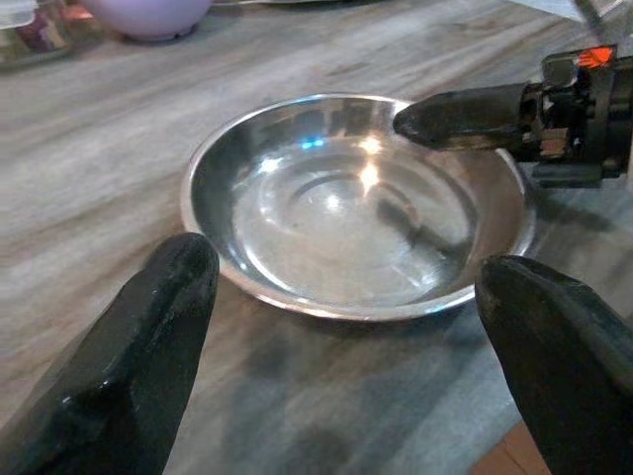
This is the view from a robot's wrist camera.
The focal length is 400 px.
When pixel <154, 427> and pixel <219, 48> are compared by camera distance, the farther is pixel <219, 48>.
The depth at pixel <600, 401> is 6.0 cm.
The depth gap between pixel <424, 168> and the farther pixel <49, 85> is 6.8 cm.
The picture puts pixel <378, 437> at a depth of 13.1 cm.
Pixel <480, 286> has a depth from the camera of 10.0 cm.
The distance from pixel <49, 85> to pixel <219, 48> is 13.2 cm.
